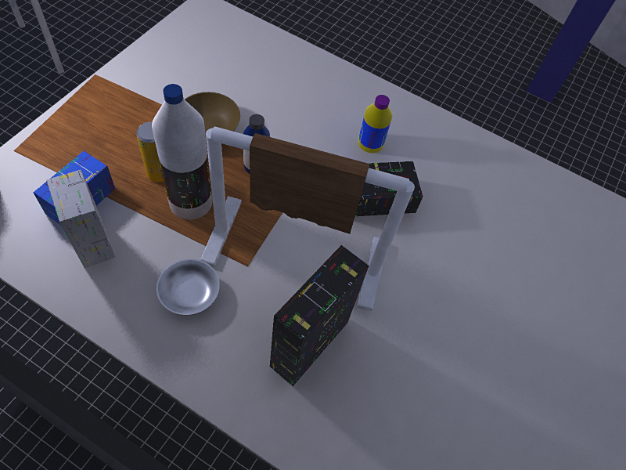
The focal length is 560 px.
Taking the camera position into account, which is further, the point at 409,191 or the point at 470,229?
the point at 470,229

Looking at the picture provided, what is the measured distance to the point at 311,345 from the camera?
87.2 cm

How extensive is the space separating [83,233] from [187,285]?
0.207 meters

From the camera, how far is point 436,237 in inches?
46.02

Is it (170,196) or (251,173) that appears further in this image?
(170,196)

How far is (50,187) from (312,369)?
0.552 meters

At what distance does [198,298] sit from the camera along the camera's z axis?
1044 mm

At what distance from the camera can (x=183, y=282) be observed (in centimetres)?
105.8

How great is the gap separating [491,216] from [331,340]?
0.464m

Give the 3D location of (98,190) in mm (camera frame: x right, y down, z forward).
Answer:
(-425, -88, 1110)

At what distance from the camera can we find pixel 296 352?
841 mm

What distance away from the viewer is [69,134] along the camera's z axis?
1.219 meters

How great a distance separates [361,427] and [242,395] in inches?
8.29

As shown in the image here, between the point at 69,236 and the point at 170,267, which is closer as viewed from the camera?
the point at 69,236

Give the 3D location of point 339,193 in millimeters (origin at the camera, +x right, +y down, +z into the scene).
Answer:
(43, -67, 891)

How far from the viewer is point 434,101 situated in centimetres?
269.2

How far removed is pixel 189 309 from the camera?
1026 millimetres

